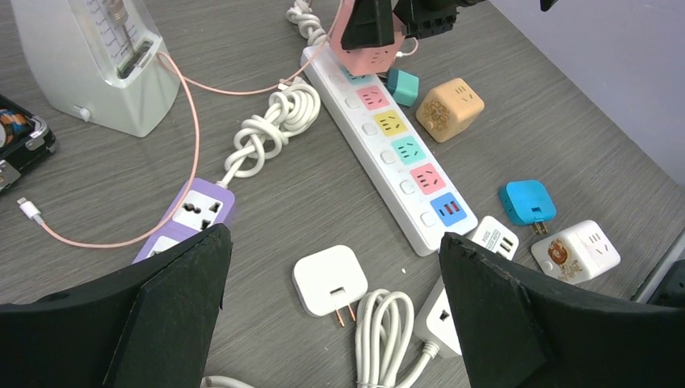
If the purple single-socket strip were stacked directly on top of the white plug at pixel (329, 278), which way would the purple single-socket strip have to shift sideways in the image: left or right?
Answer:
right
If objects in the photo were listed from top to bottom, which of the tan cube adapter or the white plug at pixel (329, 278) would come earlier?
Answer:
the tan cube adapter
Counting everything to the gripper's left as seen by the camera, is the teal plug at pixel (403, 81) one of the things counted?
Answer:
no
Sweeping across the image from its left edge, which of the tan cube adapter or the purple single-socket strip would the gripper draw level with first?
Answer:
the purple single-socket strip
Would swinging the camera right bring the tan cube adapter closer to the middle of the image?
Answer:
yes
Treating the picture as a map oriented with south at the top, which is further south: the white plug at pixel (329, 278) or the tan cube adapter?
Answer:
the tan cube adapter
